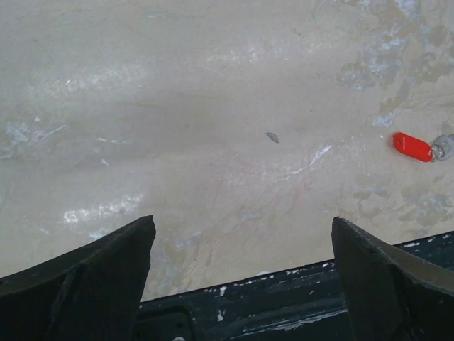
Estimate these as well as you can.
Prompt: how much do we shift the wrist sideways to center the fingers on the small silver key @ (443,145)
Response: Right by 7.9 in

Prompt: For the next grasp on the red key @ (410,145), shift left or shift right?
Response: Right

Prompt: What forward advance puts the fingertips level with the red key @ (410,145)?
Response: 5.5 in

